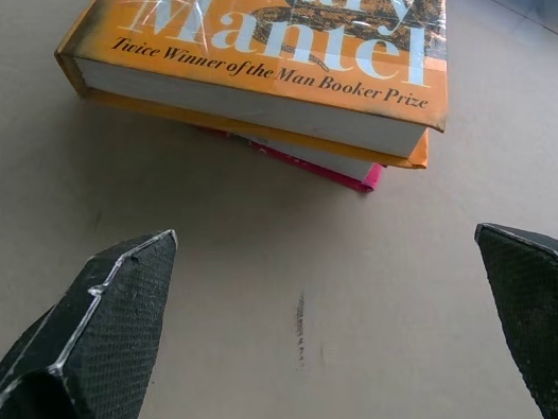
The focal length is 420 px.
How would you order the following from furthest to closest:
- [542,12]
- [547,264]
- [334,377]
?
1. [542,12]
2. [334,377]
3. [547,264]

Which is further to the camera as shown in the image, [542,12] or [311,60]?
[542,12]

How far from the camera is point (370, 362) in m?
0.162

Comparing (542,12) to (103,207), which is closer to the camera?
(103,207)

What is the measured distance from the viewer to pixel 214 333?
0.531ft

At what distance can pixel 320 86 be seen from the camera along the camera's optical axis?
0.159 m

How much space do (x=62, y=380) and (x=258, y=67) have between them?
13.3cm

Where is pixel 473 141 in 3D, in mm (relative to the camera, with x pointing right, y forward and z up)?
(104, 219, 36)

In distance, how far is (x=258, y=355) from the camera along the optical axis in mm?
160

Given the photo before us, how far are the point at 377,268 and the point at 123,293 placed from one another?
128mm

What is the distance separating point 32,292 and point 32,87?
0.348 feet

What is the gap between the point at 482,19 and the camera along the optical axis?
0.271 meters

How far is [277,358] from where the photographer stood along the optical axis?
160 millimetres

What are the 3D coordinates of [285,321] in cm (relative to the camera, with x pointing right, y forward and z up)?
(0.3, 16.7, -4.4)

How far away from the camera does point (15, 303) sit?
0.520ft

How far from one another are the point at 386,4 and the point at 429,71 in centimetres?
4.3

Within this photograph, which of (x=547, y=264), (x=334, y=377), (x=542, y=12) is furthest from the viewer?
(x=542, y=12)

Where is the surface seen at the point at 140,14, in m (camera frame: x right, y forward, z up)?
(-0.058, 0.174, 0.083)

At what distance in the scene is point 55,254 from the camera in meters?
0.169

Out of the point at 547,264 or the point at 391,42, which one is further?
the point at 391,42

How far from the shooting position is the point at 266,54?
16.6 cm

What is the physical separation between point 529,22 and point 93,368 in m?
0.328

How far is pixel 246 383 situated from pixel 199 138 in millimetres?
113
